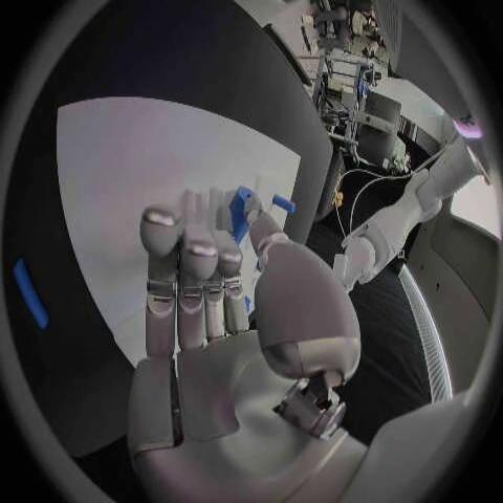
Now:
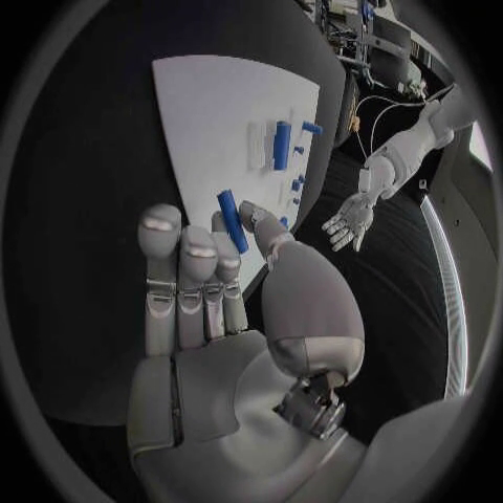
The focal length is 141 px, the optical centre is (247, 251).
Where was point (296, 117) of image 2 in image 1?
[262, 190]
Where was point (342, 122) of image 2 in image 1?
[325, 195]
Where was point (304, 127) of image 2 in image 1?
[274, 201]
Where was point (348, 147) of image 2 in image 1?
[330, 220]
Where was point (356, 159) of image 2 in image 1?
[337, 232]
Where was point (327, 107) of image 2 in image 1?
[308, 180]
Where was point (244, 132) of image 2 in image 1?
[178, 203]
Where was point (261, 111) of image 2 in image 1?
[208, 178]
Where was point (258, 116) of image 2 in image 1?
[202, 184]
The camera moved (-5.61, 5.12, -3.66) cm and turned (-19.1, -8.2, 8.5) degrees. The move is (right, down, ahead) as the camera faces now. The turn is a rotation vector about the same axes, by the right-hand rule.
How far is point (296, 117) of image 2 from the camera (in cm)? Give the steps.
In image 1: (262, 190)
Lens distortion: too large to triangulate
Depth by eye ≈ 22.2 cm
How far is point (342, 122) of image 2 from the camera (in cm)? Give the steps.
In image 1: (325, 195)
Lens distortion: too large to triangulate
Depth by eye ≈ 89.3 cm
